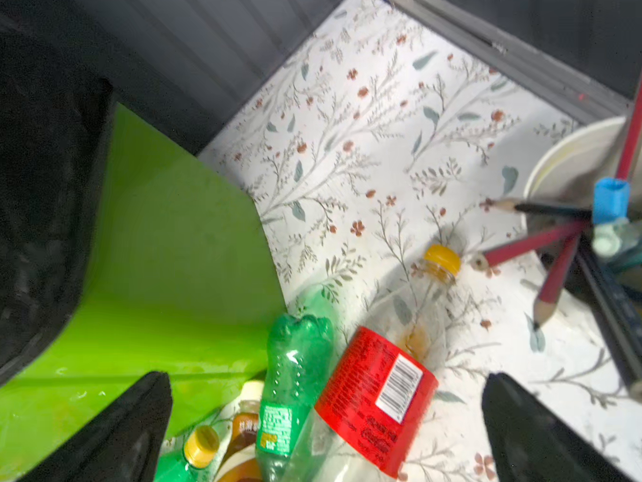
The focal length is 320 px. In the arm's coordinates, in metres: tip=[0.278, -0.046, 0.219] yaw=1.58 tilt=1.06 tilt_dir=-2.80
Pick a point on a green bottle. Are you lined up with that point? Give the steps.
Green bottle: pixel (300, 341)
Where the gripper would land, going straight down: (459, 392)
Offset right in the picture ≈ -0.116 m
Offset up in the picture ≈ 0.038 m
Picture right, in the arm's axes = (cos(yaw), sin(yaw)) = (cos(1.58), sin(1.58)) = (-0.009, 1.000)
Picture up, in the arm's axes = (-sin(yaw), cos(yaw)) = (-1.000, -0.009)
Move = offset right × picture right + offset up × picture up = -0.116 × (-0.009, 1.000) + 0.038 × (-1.000, -0.009) = (-0.037, -0.116) m
Goal = tip + move = (0.278, -0.046) + (-0.037, -0.116) = (0.241, -0.162) m
Length of the move = √((-0.037)² + (-0.116)²) = 0.122 m
Lined up (within 0.02 m)? 0.122 ≥ 0.02, so no
